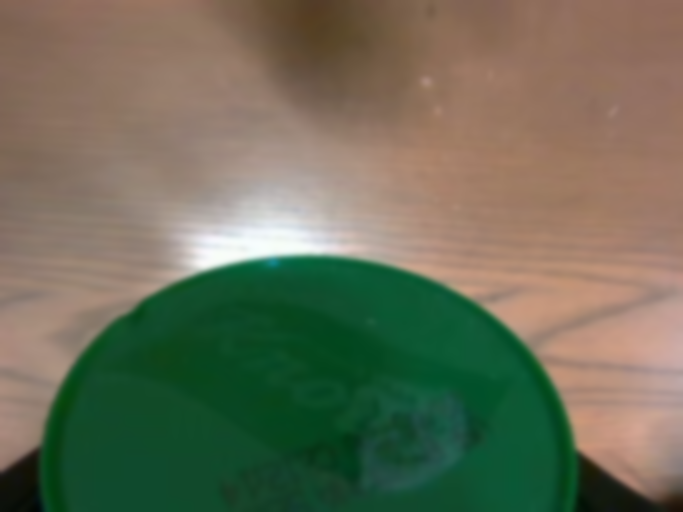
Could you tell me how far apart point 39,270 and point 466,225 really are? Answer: roughly 26.2 cm
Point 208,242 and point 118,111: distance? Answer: roughly 8.7 cm
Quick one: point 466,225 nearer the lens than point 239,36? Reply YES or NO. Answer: NO
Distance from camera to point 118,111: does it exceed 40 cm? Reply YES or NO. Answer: NO
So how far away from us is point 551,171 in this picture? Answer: roughly 28.3 cm
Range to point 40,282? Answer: roughly 26.9 cm
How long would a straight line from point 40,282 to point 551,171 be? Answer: roughly 31.6 cm
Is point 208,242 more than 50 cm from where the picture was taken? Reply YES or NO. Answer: NO
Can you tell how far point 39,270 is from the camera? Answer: roughly 26.7 cm
